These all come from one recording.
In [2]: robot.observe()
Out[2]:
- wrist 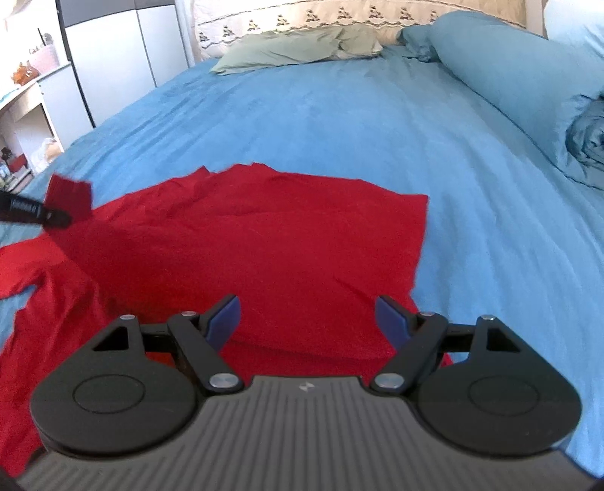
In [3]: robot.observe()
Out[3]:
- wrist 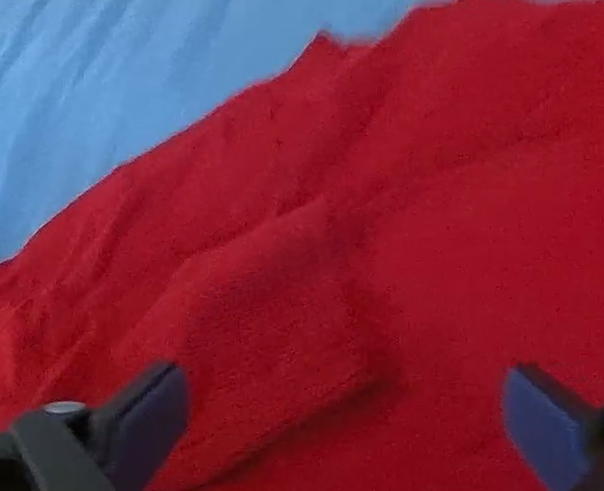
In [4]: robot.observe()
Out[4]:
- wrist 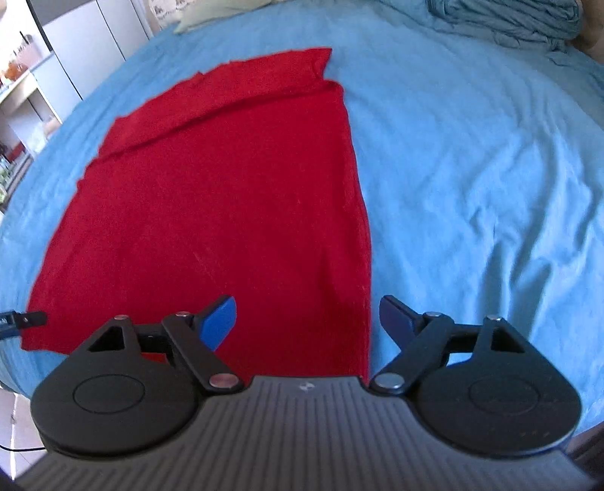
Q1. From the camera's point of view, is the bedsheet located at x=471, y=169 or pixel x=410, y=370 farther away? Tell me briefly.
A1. The bedsheet located at x=471, y=169, by depth.

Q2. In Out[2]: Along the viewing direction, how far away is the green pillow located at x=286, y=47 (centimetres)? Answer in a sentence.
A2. I'd say 86.4 cm.

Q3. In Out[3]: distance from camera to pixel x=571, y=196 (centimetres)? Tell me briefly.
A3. Looks like 22.1 cm.

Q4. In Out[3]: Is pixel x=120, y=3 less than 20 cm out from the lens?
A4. No

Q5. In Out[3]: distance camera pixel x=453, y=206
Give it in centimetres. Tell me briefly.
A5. Estimated at 24.2 cm.

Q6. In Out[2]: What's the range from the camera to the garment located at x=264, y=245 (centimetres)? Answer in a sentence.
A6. Its depth is about 20.0 cm.

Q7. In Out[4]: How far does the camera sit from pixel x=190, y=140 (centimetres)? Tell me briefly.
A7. 31.2 cm from the camera.

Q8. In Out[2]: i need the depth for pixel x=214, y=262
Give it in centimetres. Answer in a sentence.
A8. The depth is 19.0 cm.

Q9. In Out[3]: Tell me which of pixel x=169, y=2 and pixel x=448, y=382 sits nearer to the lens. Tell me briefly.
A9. Going with pixel x=448, y=382.

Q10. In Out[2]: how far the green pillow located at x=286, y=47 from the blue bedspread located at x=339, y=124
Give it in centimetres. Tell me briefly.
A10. Just about 73.4 cm.

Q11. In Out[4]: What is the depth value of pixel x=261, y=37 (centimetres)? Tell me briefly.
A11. Looks like 56.5 cm.

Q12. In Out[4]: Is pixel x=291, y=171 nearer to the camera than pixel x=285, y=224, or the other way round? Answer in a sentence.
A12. Pixel x=285, y=224 is nearer.

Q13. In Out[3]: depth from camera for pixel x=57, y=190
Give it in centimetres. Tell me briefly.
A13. Roughly 37.7 cm from the viewpoint.

